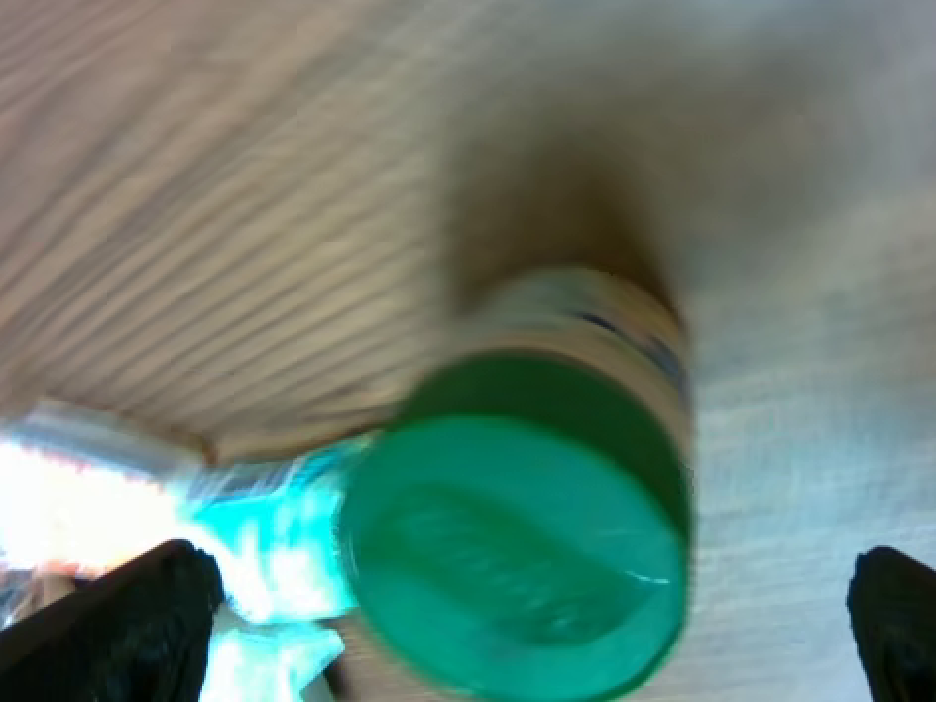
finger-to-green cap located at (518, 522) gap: 12 mm
